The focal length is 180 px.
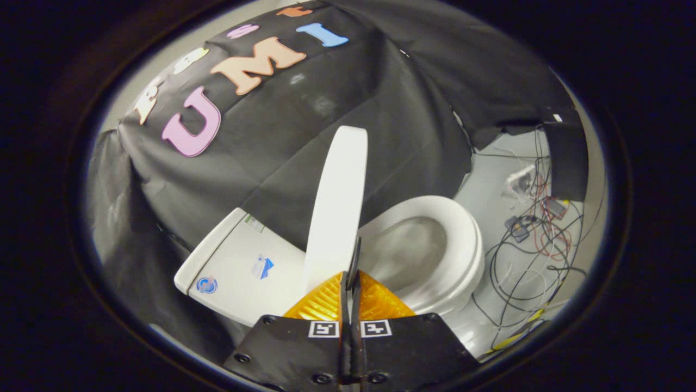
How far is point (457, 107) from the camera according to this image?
795mm

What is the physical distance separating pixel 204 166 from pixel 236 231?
41.4cm

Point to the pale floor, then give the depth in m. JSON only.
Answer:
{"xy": [489, 190], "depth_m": 0.657}

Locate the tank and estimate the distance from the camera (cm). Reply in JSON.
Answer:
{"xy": [239, 267], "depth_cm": 32.2}

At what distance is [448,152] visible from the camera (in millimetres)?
800

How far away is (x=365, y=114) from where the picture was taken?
2.200ft

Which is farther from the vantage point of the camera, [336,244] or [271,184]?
[271,184]

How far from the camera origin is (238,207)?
61.0 centimetres

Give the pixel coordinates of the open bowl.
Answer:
(408, 256)

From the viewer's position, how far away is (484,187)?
27.25 inches

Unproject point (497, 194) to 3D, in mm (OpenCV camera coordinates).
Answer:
(659, -47, 608)

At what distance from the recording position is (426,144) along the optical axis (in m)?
0.77

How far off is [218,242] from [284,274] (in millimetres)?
192

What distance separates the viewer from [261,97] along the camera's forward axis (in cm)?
51.3

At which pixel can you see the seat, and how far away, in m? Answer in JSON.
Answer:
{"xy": [464, 245], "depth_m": 0.241}

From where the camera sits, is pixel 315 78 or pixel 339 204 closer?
pixel 339 204

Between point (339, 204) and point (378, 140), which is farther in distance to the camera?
point (378, 140)

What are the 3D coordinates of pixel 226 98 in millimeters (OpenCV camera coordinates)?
(-502, -480, 448)

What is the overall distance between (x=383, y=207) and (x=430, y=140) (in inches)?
17.52

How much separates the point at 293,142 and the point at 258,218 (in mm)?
369

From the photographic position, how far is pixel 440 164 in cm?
79.5

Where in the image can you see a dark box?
(566, 157)
